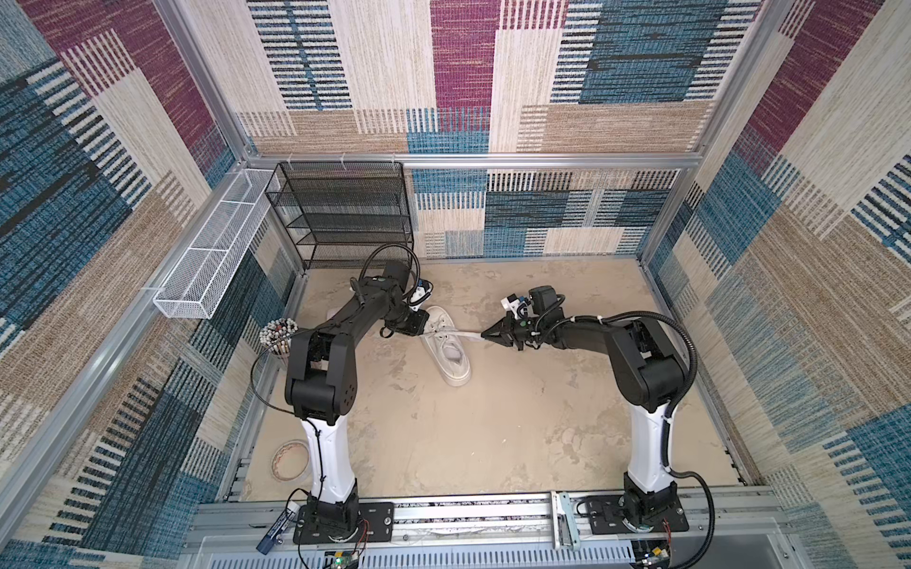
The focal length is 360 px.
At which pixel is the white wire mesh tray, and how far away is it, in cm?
(209, 265), 75.0 cm
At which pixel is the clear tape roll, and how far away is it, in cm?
(291, 457), 83.1 cm
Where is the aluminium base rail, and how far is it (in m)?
(534, 532), 0.740 m
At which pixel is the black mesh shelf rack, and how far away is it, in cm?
(338, 215), 111.9 cm
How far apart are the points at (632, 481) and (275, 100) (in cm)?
111.5
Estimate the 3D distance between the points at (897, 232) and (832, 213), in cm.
10.5
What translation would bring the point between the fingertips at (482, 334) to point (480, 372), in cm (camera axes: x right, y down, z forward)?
-0.6, 10.2, -0.1
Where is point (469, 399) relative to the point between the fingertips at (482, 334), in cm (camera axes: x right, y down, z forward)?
-3.6, 16.2, -4.1
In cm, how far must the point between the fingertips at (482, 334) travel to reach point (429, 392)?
20.8
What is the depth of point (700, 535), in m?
0.73
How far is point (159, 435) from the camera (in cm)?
68.2
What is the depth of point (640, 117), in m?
0.90
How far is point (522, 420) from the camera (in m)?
0.88
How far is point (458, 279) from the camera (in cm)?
117.3
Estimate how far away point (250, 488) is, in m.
0.80
